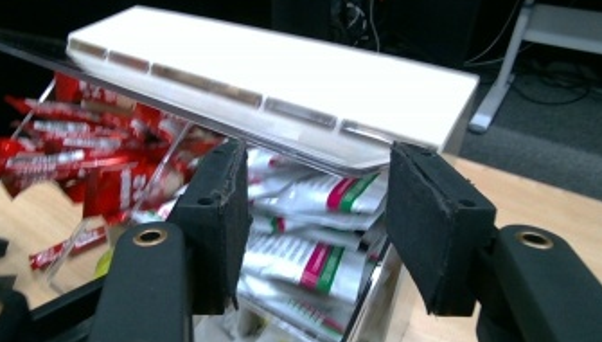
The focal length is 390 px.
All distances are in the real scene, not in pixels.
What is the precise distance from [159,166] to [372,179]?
0.117 m

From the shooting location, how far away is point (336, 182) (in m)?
0.196

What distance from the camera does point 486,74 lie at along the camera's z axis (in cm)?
184.8

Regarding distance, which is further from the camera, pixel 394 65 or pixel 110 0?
pixel 110 0

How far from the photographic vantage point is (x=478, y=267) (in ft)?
0.248

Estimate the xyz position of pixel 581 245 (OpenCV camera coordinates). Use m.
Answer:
(0.292, 0.078, 0.417)

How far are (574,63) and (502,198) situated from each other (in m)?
1.823

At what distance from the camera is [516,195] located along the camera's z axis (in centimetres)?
47.2

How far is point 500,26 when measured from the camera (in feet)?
5.920

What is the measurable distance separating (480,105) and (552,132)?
285 millimetres

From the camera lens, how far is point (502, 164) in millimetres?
1420

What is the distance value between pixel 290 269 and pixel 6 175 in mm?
157

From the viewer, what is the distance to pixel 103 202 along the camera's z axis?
0.200 m

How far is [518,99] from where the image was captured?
67.28 inches

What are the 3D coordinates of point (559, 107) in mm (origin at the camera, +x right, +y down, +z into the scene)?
(1077, -267, 1651)

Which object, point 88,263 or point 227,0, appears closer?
point 88,263

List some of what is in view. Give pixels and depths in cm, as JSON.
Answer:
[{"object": "white lid", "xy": [284, 87], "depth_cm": 20.0}]

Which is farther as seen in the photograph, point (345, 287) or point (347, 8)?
point (347, 8)
